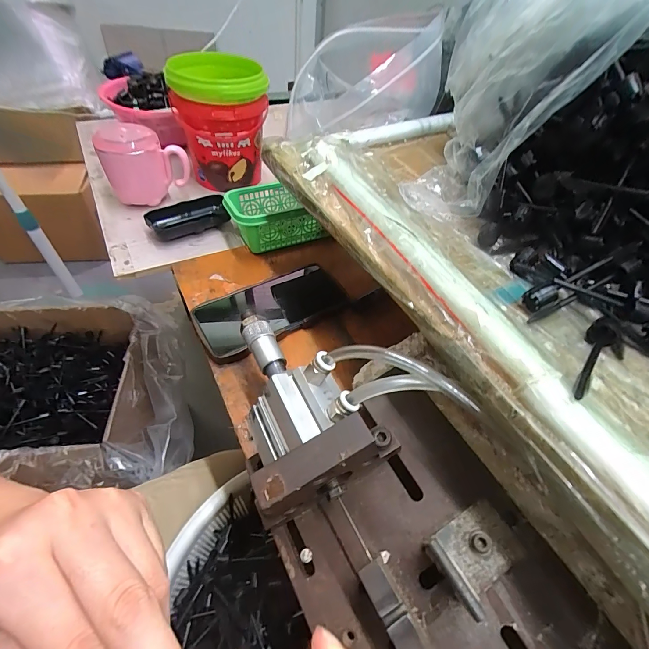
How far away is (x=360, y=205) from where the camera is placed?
0.275 metres

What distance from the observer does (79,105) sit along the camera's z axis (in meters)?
1.240

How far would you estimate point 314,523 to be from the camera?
232 mm

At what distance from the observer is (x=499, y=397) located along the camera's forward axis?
0.593 ft

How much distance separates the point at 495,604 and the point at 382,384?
0.456 ft

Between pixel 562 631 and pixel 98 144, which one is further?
pixel 98 144

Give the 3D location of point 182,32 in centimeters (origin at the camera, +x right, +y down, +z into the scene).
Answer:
(-55.9, -115.1, 134.1)

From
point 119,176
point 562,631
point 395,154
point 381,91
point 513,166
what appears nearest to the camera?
point 562,631

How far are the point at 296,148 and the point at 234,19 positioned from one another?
114.0 cm

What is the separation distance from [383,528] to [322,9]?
72.81 inches

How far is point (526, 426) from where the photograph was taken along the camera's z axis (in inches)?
6.74

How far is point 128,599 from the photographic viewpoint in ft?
0.392

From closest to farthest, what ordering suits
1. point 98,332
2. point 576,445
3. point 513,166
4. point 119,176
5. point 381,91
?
point 576,445, point 513,166, point 381,91, point 119,176, point 98,332

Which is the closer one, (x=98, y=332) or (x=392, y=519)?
(x=392, y=519)

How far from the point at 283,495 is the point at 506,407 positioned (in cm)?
12.6

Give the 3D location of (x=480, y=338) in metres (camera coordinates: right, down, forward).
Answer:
(0.088, 0.008, 0.192)

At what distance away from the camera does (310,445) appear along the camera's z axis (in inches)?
7.52

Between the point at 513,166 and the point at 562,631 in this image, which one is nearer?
the point at 562,631

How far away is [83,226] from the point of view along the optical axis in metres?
1.334

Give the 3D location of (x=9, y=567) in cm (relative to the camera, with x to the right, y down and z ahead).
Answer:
(-10.7, 8.2, 11.6)

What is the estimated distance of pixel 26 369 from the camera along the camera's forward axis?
2.162ft

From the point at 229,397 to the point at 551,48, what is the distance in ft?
1.153

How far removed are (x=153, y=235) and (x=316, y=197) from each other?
0.891 ft
